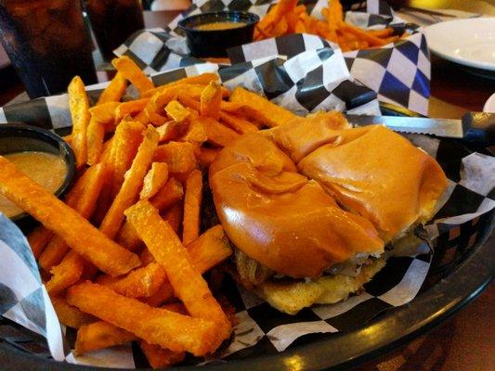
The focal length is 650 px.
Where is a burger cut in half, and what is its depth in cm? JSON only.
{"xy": [320, 205], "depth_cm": 30.9}
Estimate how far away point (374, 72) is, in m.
0.456
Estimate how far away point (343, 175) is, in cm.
32.8
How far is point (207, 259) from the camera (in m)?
0.313
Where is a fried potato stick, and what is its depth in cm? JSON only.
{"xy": [145, 318], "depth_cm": 28.6}
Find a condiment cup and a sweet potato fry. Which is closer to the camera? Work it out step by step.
Condiment cup: pixel (217, 36), depth: about 56.2 cm
Sweet potato fry: pixel (177, 267), depth: about 30.0 cm
Comparison: 30.0 < 56.2
Closer to the camera: sweet potato fry
